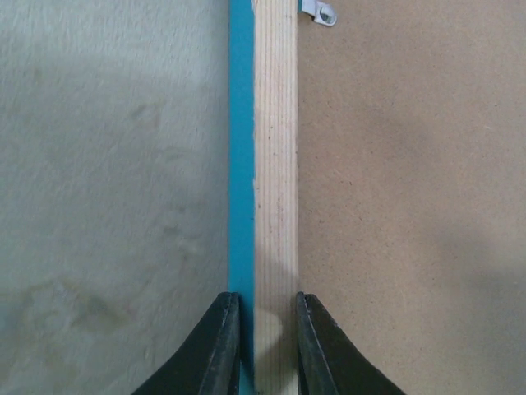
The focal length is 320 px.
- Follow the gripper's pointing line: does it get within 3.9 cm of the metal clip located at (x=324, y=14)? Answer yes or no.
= No
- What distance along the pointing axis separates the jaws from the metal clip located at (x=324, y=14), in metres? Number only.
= 0.057
